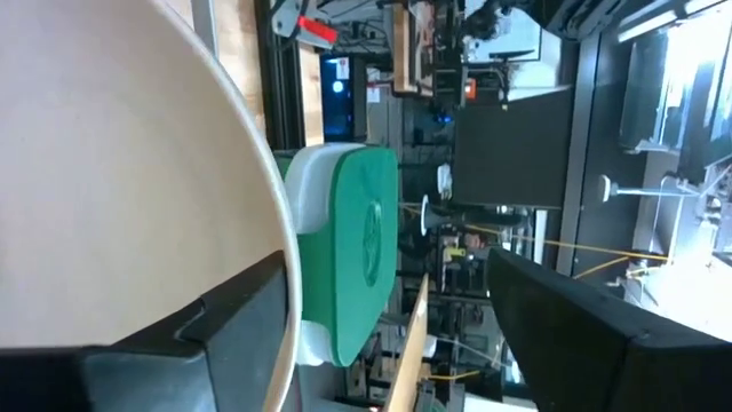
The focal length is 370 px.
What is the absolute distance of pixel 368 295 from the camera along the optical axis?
0.26m

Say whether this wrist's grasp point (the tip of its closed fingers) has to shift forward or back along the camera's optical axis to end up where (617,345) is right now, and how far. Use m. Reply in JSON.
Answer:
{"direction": "back", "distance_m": 0.049}

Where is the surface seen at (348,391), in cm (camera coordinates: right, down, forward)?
(-15.1, 174.1, 343.3)

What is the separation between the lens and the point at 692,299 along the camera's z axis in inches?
118.27

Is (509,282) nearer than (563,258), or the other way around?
(509,282)

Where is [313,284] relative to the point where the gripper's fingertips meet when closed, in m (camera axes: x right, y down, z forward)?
(-0.038, 0.025, 0.092)

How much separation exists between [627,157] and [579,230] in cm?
81.9

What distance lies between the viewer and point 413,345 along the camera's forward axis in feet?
9.19

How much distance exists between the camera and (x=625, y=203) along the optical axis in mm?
3591

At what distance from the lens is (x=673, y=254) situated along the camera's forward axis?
10.565 feet

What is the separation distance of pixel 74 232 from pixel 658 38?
418.4cm

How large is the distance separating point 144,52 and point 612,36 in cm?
435.2

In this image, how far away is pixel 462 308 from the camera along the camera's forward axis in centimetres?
369.4

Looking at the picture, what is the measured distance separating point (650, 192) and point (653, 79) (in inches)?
39.06

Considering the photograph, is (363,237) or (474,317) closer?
(363,237)

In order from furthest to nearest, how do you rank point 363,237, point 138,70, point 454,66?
1. point 454,66
2. point 363,237
3. point 138,70

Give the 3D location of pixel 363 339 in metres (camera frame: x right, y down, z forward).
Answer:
(-0.001, 0.090, 0.248)

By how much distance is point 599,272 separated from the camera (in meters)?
3.73

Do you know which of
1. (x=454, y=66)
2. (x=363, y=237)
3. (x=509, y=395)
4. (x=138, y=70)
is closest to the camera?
(x=138, y=70)

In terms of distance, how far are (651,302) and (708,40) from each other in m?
2.29

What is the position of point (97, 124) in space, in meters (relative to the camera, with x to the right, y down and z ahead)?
(-0.090, -0.027, 0.125)

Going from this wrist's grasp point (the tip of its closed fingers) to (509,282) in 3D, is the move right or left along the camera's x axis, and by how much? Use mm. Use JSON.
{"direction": "right", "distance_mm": 25}

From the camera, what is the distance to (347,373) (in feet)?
11.17

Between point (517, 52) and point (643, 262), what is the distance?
2.35 metres

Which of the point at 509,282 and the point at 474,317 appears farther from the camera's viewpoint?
the point at 474,317

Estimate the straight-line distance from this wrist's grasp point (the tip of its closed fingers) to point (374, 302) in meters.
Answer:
0.18

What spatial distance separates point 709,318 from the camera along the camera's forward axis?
2835 millimetres
